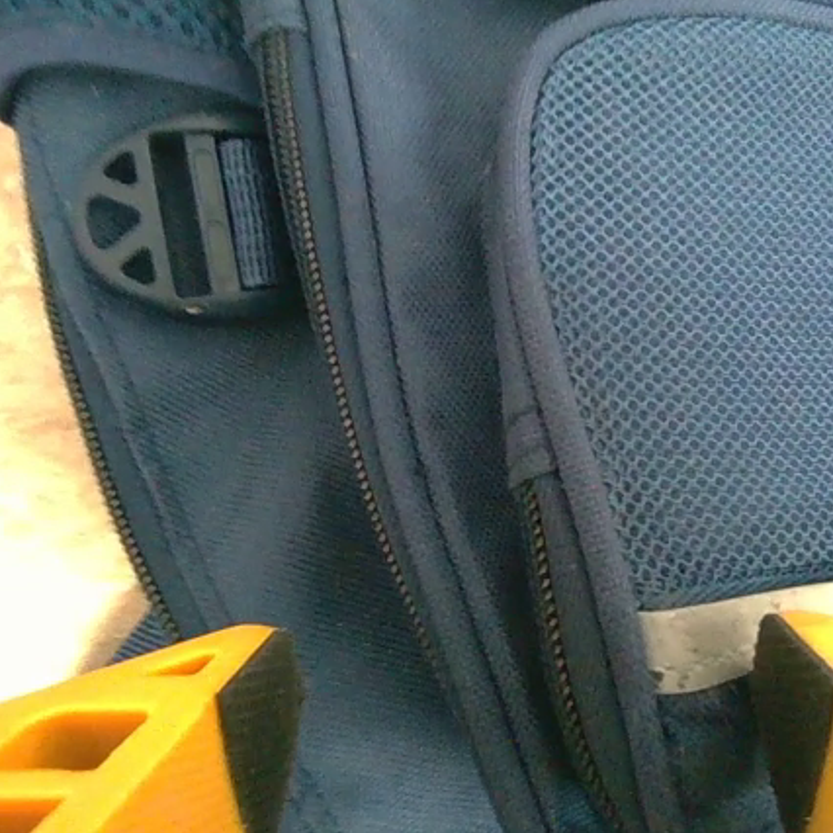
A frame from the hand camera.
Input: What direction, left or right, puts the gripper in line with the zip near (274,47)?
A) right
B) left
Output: B)
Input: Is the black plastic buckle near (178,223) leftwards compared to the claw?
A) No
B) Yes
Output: B)
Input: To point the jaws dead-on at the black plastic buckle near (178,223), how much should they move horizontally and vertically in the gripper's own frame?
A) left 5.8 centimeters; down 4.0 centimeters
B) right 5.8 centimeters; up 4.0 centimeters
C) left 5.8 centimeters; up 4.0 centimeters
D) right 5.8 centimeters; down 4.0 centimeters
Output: C)
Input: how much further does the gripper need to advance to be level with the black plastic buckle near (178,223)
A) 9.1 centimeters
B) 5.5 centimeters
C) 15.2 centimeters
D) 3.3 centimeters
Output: B)
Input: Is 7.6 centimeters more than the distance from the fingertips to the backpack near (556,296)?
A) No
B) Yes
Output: B)
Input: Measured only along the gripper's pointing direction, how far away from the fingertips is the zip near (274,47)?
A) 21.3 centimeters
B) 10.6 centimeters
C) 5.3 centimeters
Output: C)
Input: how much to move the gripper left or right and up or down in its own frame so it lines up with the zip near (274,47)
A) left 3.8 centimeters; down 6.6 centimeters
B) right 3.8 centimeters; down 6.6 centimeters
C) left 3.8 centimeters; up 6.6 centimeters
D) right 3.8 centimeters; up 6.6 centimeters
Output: C)
